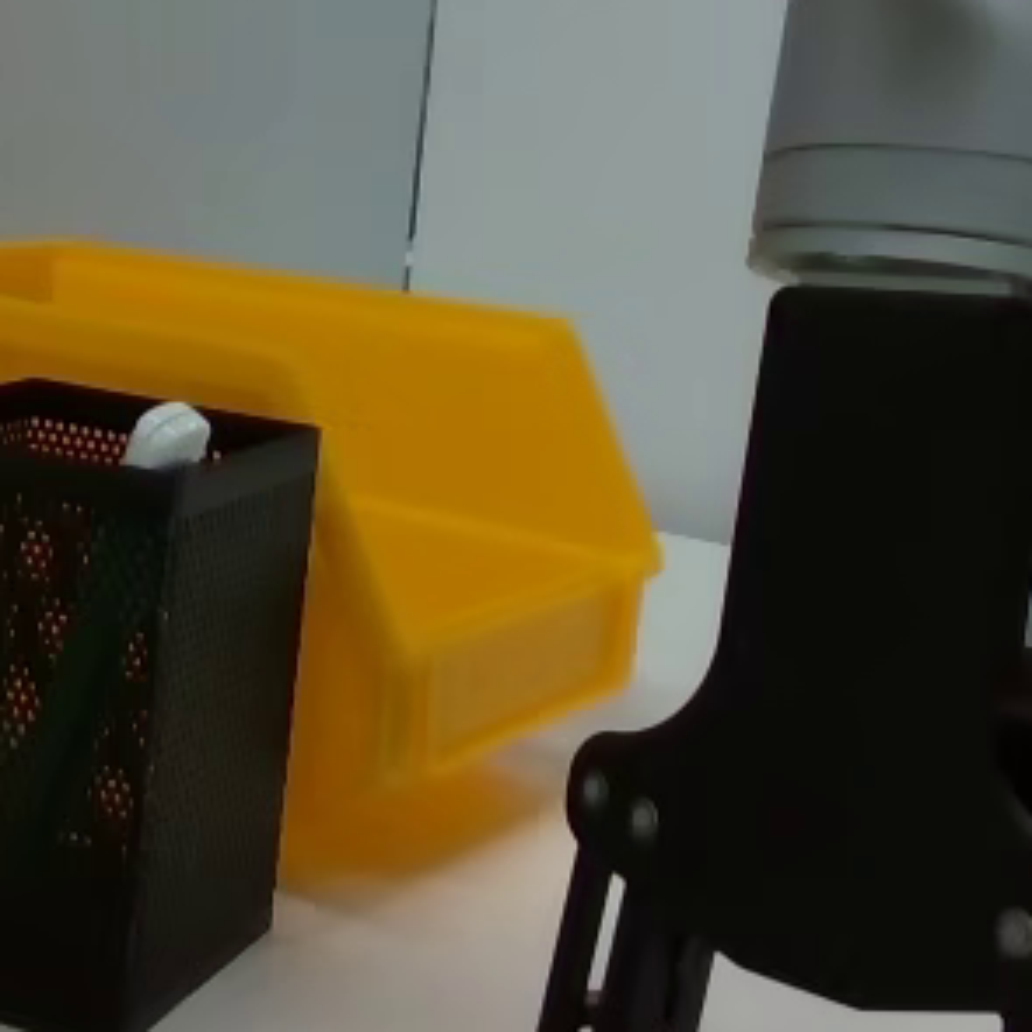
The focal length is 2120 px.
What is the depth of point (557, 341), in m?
0.581
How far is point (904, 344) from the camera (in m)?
0.273
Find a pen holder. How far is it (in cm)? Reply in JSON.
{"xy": [61, 662], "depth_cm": 39.8}
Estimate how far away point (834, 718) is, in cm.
27.4
